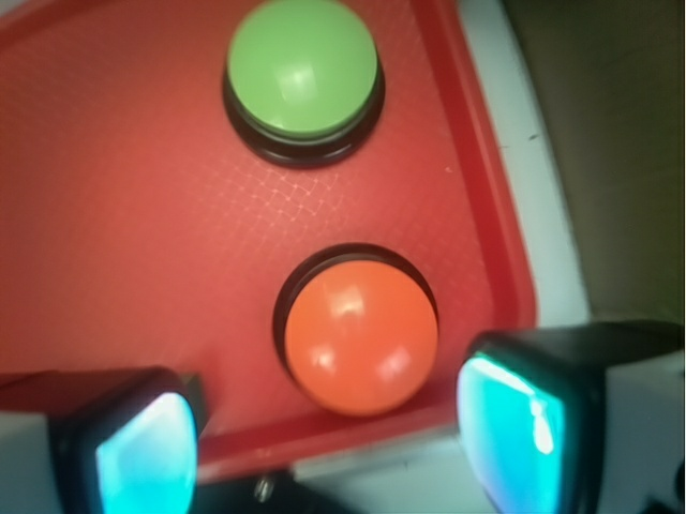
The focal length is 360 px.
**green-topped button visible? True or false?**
true

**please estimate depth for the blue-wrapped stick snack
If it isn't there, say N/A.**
N/A

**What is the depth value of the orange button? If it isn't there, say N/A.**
approx. 6.3 inches

